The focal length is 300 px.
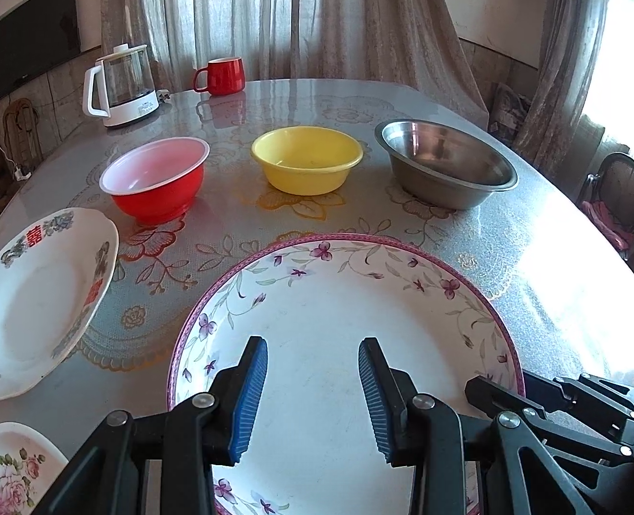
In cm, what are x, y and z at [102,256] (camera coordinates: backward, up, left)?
(-18.3, 0.2, 16.4)

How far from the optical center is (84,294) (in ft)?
0.601

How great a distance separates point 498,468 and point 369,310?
5.78 inches

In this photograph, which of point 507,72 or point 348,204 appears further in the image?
point 507,72

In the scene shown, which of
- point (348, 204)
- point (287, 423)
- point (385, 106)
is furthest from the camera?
point (385, 106)

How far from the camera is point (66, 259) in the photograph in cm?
20.2

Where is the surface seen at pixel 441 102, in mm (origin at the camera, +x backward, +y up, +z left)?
(-1555, 979, -789)

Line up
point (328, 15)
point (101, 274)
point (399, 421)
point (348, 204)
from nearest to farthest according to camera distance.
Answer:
point (399, 421), point (101, 274), point (348, 204), point (328, 15)

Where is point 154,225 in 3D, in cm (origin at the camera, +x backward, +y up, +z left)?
(-25.6, 3.3, 15.8)

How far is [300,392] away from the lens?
0.154 metres

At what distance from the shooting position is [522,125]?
1.738 metres

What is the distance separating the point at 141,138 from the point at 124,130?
98 millimetres

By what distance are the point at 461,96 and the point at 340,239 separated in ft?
6.454

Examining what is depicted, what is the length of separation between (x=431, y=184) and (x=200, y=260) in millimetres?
223

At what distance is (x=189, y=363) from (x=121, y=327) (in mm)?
79

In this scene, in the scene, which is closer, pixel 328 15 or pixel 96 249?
pixel 96 249

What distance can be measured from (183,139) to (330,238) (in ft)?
0.668

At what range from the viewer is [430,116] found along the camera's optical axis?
0.546 metres

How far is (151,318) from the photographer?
0.607 ft

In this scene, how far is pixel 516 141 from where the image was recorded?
1.832 meters

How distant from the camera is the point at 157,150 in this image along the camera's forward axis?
0.277m

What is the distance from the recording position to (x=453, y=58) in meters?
1.442

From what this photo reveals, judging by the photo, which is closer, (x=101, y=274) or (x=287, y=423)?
(x=287, y=423)
